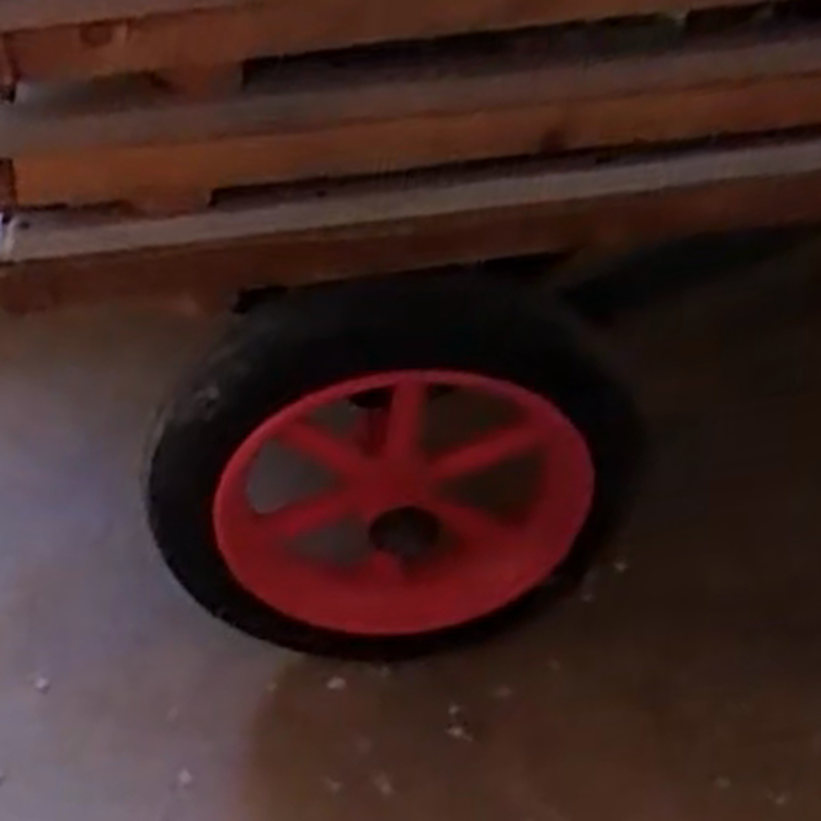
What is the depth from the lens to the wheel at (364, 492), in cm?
79.3
